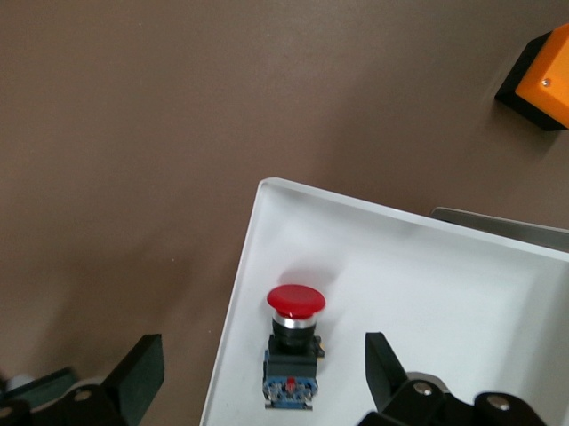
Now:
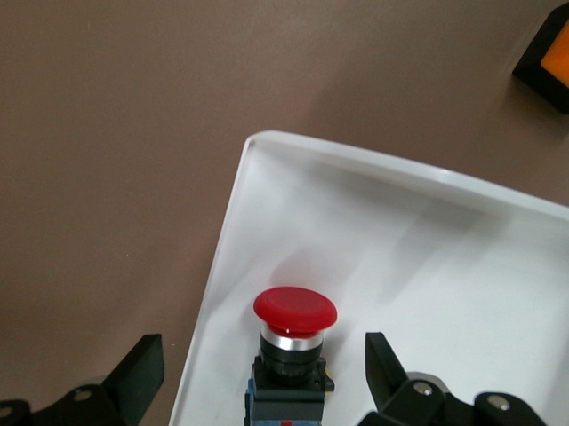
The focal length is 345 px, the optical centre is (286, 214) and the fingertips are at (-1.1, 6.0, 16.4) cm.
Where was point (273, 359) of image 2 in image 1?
[280, 334]
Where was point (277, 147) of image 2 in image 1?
[282, 187]
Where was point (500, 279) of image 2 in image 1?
[458, 278]
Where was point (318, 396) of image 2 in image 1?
[313, 360]
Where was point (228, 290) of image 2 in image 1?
[249, 288]
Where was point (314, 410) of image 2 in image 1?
[310, 370]
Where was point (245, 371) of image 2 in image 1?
[263, 344]
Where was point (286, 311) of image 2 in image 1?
[290, 301]
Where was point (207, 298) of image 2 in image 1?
[235, 294]
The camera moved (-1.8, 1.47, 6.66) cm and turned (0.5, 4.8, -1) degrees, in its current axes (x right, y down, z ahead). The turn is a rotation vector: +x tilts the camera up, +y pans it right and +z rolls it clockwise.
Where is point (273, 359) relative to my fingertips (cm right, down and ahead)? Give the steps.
Match in image 1: (280, 334)
Lens distortion: small
Without the rotation = (280, 334) rotated by (-0.5, -4.8, 1) degrees = (249, 338)
Parallax in x = 249 - 273 = -24 px
Pixels from centre = 249 - 286 = -37 px
Depth = (focal length · move right - pixels from centre · move ahead) / parallax = (345 · (-1.8) - (-37) · 6.66) / (-24) = (-621 - (-246.42)) / (-24) = -374.58 / (-24) = 15.6 cm
Right of the camera = (x - centre x) · depth / focal length = (273 - 286) · 15.6 / 345 = -0.6 cm
Down from the camera = (y - centre y) · depth / focal length = (359 - 214) · 15.6 / 345 = 6.6 cm
Offset = (right, down, depth) - fingertips = (-0.6, 6.6, 15.6) - (-1.1, 6.0, 16.4) = (0.5, 0.6, -0.8) cm
Between the fingers? yes
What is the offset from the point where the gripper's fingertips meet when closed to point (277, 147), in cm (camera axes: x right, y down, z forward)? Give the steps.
Match in image 1: (282, 187)
Lens distortion: small
Without the rotation = (282, 187) rotated by (-0.5, -4.8, 1) degrees = (253, 190)
Parallax in y = 190 - 147 = 43 px
Pixels from centre = 190 - 214 = -24 px
Depth = (focal length · move down - pixels from centre · move ahead) / parallax = (345 · 1.47 - (-24) · 6.66) / 43 = (507.15 - (-159.84)) / 43 = 666.99 / 43 = 15.5 cm
Right of the camera = (x - centre x) · depth / focal length = (277 - 286) · 15.5 / 345 = -0.4 cm
Down from the camera = (y - centre y) · depth / focal length = (147 - 214) · 15.5 / 345 = -3.0 cm
Offset = (right, down, depth) - fingertips = (-0.4, -3.0, 15.5) - (-1.1, 6.0, 16.4) = (0.7, -9.0, -0.9) cm
Between the fingers? no
